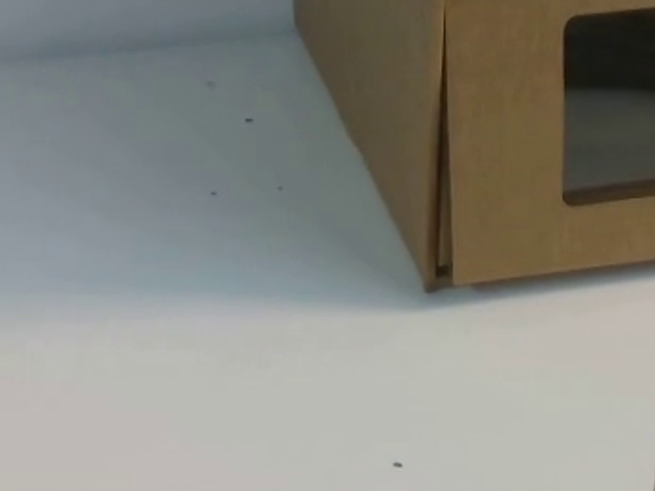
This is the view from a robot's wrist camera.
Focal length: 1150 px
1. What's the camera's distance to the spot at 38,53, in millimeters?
721 millimeters
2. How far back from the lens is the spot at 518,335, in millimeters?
436 millimeters
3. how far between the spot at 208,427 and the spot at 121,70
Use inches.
14.0 inches
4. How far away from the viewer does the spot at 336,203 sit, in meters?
0.534 meters
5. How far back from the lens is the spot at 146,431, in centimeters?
39.3 centimeters
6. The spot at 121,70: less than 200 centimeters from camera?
yes
